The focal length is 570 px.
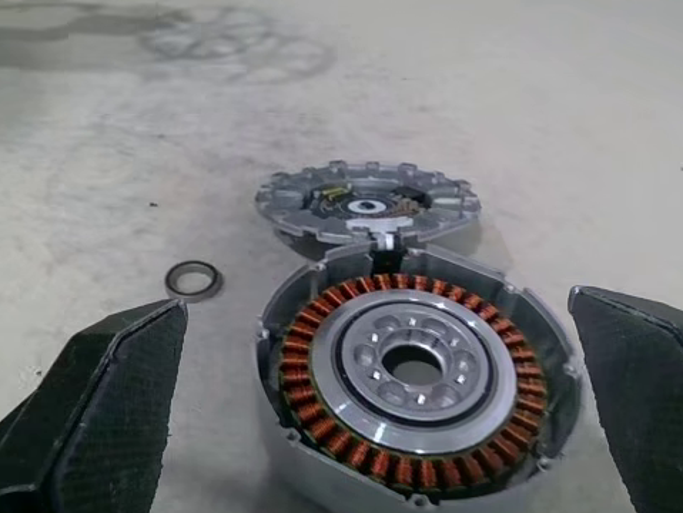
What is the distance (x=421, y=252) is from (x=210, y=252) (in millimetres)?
90

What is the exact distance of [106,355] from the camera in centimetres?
7.1

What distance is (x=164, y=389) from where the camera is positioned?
3.50 inches

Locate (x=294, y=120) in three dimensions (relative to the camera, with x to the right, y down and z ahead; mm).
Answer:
(-27, -79, 327)

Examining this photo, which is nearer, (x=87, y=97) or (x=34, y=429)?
(x=34, y=429)

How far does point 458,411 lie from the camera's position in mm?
150

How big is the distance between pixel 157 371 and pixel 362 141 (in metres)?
0.245

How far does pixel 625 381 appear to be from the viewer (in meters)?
0.084

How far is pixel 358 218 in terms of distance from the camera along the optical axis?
216mm

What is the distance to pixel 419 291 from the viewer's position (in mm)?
188

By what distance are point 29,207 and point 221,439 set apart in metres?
0.153

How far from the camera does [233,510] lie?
0.151 meters

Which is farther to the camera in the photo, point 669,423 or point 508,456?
point 508,456

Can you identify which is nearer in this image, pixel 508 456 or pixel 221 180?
pixel 508 456

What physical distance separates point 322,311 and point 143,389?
10.2 centimetres

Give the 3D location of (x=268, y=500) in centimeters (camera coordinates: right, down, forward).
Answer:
(-2.0, 6.9, 15.5)

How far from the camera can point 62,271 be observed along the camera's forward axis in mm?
220

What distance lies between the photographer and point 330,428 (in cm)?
14.6

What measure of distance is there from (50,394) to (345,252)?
133 mm

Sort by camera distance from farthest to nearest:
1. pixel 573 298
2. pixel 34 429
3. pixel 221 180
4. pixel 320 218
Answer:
pixel 221 180, pixel 320 218, pixel 573 298, pixel 34 429

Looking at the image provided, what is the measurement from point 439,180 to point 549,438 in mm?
135

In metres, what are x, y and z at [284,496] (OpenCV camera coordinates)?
(-0.016, 0.068, 0.156)

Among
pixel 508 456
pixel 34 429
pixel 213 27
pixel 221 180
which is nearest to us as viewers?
pixel 34 429
